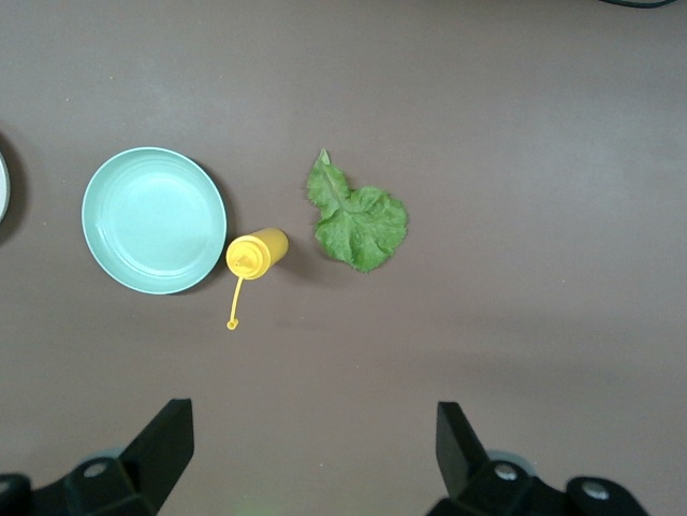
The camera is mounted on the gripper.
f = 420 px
1. Fingers closer to the bottle or the lettuce?
The bottle
